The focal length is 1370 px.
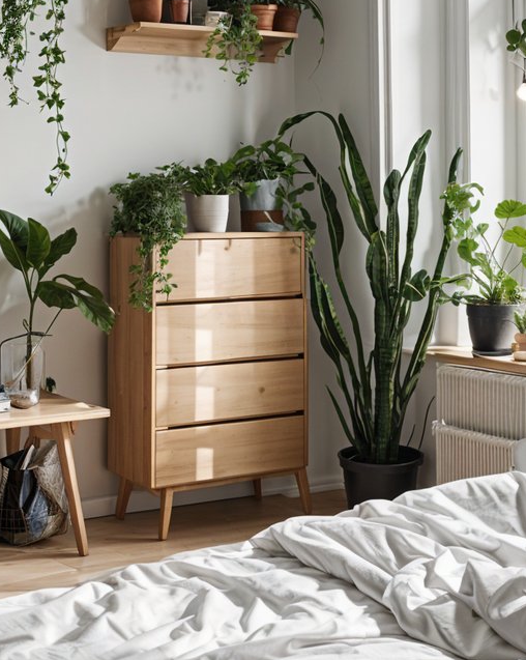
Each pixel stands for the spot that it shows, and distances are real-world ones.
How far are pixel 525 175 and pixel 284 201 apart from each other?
0.85 m

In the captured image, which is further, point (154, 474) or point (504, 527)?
point (154, 474)

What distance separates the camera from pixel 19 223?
4.48 metres

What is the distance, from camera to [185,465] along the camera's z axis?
4.66 m

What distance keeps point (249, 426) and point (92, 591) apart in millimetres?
2357

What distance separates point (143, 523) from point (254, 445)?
0.47 meters

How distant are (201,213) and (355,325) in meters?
0.69

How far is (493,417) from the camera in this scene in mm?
4512

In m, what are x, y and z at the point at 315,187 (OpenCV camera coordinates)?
(0.20, -0.54, 5.21)

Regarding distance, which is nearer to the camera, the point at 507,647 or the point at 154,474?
the point at 507,647

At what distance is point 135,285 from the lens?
14.8 feet

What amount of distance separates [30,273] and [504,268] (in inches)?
65.6

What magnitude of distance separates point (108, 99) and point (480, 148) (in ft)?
4.35

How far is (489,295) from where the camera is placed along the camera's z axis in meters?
4.60

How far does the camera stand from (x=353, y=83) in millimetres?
5012

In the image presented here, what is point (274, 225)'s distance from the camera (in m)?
4.92

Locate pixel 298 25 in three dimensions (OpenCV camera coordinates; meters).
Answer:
(0.14, -1.16, 5.18)

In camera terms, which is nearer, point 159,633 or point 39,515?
point 159,633

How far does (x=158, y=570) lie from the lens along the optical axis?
8.46ft

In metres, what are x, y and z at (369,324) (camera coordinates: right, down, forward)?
(0.38, -0.02, 5.07)

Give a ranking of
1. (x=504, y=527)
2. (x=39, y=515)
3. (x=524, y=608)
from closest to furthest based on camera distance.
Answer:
(x=524, y=608)
(x=504, y=527)
(x=39, y=515)

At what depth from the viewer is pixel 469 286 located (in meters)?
4.91

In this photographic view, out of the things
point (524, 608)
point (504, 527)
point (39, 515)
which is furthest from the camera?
point (39, 515)
